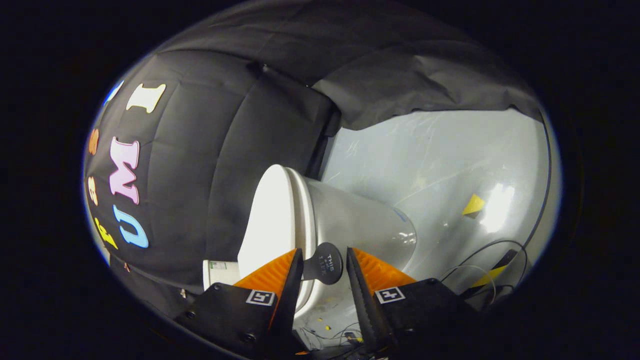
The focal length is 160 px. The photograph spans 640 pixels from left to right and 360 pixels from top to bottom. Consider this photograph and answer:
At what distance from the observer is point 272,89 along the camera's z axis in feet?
2.273

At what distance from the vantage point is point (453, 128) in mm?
345

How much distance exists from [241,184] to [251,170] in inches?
4.17

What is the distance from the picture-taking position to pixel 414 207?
42.4cm

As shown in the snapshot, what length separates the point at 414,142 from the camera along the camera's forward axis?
47.8cm

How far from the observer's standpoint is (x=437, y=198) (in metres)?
0.365

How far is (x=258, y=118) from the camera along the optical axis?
0.722m

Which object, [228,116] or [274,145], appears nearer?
[228,116]

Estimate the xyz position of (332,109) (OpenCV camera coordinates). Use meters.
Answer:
(0.054, -0.561, 0.958)

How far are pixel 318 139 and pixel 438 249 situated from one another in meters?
0.957

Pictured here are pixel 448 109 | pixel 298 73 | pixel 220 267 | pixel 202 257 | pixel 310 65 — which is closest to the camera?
pixel 448 109

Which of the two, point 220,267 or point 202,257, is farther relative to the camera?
point 202,257

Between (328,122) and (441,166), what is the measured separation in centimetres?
82.2

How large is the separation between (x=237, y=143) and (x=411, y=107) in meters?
0.817

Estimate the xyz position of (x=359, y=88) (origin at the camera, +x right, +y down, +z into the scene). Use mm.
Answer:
(160, -495, 599)

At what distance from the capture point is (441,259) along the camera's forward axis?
28.0 cm

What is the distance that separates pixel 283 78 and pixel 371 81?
0.478m

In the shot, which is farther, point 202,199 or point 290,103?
point 290,103

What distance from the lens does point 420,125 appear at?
1.512 ft

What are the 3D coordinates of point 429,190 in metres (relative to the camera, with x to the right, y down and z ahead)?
(0.306, 0.025, 0.396)

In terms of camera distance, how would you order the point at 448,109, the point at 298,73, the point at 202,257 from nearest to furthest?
1. the point at 448,109
2. the point at 298,73
3. the point at 202,257

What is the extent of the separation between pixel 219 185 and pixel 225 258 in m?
0.635

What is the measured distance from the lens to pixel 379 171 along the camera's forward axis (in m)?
0.573
